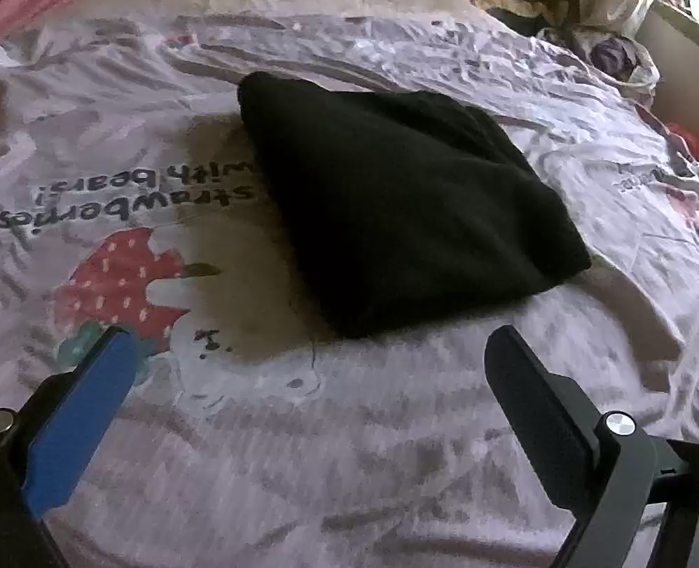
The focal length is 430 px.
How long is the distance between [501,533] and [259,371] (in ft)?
0.481

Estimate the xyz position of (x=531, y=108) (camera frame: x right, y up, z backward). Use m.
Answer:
(0.249, 0.224, -0.507)

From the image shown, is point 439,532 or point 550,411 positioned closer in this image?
point 550,411

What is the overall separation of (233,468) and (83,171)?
0.843 feet

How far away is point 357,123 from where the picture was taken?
293 mm

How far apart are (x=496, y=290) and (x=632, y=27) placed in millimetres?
1886

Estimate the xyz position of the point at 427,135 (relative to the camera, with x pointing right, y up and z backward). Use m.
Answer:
(0.062, 0.112, -0.315)

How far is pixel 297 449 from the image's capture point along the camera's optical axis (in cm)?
18.9

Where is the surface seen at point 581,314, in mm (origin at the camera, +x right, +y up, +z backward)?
(162, -26, -272)

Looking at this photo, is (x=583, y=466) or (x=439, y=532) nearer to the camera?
(x=583, y=466)

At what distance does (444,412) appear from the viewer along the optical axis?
0.209 m

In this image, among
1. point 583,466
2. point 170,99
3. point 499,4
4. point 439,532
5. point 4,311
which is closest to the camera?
point 583,466

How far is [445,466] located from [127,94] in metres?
0.432

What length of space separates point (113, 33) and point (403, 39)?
459 millimetres

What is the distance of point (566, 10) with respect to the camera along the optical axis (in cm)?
149.5

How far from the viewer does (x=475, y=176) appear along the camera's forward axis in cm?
26.7

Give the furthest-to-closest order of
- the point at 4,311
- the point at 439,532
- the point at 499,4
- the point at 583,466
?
the point at 499,4
the point at 4,311
the point at 439,532
the point at 583,466

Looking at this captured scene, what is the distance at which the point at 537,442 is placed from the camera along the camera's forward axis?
8.7 cm

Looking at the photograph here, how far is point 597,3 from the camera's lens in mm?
1354

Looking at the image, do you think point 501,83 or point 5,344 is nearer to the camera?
point 5,344

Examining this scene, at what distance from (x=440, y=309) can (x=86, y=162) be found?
28.9 cm

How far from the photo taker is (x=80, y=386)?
0.079 metres

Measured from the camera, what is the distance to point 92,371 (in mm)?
85
